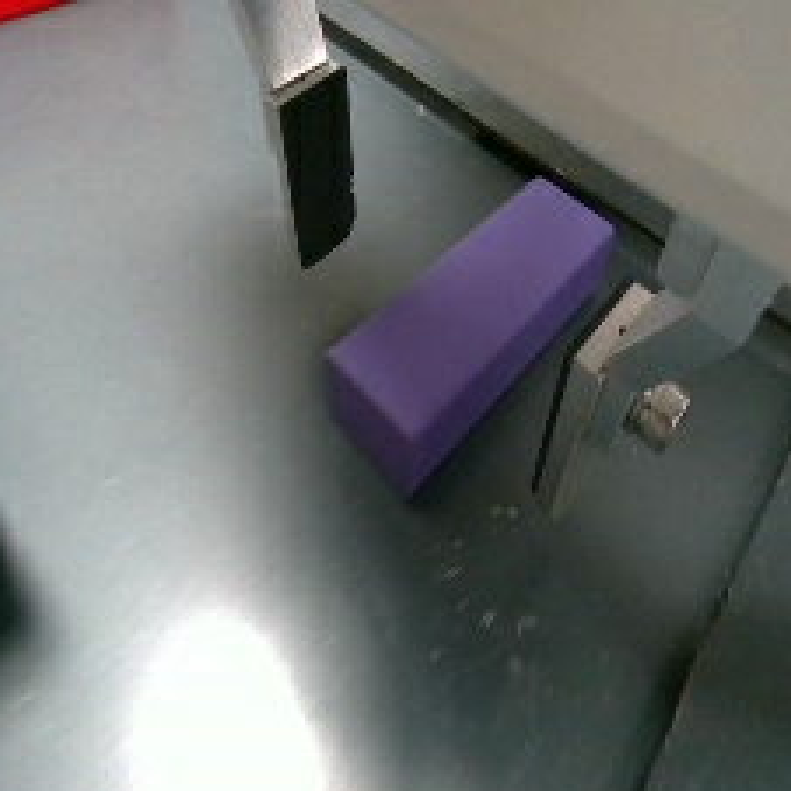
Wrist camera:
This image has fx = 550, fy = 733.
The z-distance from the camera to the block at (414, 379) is 14.2 cm.
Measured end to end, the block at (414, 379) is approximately 10.0 cm.
